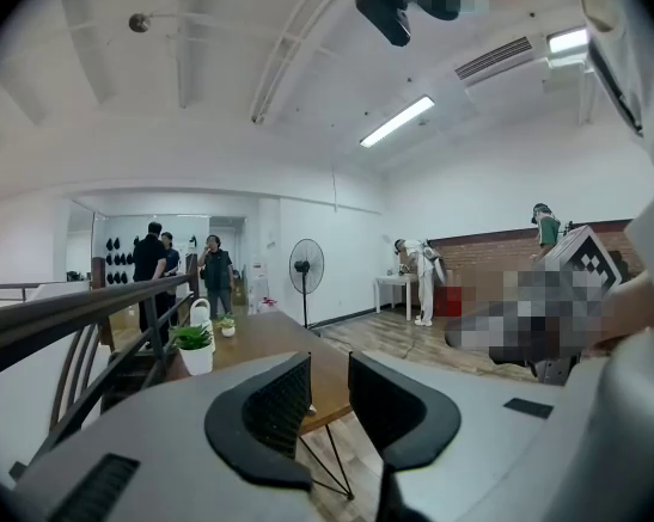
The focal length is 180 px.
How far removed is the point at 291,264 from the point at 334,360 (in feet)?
6.689

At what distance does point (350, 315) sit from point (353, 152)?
10.533ft

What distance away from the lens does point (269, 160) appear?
2549mm

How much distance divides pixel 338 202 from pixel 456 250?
2259 mm

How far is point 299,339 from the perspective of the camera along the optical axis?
2.519 ft

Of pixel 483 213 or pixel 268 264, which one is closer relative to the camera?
pixel 483 213

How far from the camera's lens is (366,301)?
3.393 metres

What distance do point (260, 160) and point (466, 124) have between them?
3.527 m

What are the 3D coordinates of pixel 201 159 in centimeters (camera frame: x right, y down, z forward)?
(-176.5, -142.7, 202.5)

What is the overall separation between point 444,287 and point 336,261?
6.471 feet

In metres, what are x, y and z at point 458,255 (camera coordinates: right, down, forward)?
(2.280, -0.102, 2.702)

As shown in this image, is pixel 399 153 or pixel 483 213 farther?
pixel 399 153

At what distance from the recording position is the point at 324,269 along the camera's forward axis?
2.974 metres

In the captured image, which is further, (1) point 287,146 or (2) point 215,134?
(1) point 287,146

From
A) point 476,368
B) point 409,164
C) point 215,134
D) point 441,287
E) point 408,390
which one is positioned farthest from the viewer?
point 409,164

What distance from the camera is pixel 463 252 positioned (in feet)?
8.647

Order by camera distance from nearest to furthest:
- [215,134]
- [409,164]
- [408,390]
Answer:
1. [408,390]
2. [215,134]
3. [409,164]

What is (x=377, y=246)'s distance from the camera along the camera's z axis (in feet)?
11.821

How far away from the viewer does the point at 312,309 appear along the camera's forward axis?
9.281 ft

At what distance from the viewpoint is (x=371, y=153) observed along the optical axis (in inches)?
129.11

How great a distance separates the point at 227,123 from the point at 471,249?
4.431 m

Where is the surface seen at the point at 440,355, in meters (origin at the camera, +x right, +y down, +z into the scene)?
(1.240, 1.039, 1.638)

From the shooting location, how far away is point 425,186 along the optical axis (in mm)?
3063
